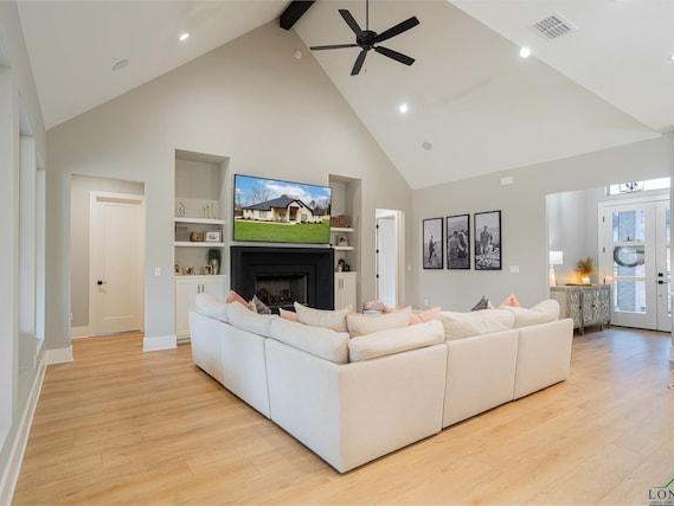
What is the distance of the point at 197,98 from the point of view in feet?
19.3

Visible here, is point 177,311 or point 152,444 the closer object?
point 152,444

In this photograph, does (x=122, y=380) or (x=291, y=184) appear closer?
(x=122, y=380)

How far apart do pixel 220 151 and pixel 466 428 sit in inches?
205

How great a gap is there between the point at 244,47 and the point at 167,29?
7.66ft

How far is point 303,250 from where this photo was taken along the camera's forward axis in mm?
6849

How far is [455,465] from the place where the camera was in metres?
2.29

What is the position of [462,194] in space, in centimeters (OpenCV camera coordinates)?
(250, -115, 753)

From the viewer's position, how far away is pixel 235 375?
345 centimetres

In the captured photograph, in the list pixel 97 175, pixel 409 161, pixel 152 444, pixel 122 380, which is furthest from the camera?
pixel 409 161

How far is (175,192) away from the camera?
6190 millimetres

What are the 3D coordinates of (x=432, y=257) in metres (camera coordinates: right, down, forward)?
(2.05, 0.10, 8.12)

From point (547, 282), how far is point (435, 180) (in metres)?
3.02

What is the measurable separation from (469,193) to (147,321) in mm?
5970

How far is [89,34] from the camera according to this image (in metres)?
3.40

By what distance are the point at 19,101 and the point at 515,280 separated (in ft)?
22.2

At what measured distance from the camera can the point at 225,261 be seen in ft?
20.6

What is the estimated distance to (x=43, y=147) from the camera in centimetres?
443

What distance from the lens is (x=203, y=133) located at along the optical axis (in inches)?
234

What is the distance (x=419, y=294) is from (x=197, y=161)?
5.23 metres

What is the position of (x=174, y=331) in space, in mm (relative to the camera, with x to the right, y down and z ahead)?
(-2349, 1135, 5636)

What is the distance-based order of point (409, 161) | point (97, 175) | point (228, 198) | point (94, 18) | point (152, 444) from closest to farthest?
point (152, 444) < point (94, 18) < point (97, 175) < point (228, 198) < point (409, 161)

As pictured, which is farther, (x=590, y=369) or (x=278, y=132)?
(x=278, y=132)
